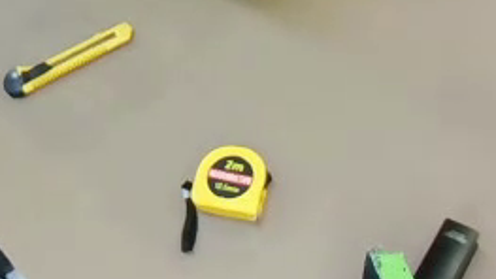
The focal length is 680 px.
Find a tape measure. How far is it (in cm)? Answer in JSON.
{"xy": [231, 181], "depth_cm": 54.6}
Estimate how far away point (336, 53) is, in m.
0.613
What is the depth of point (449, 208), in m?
0.497
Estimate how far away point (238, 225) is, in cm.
54.3
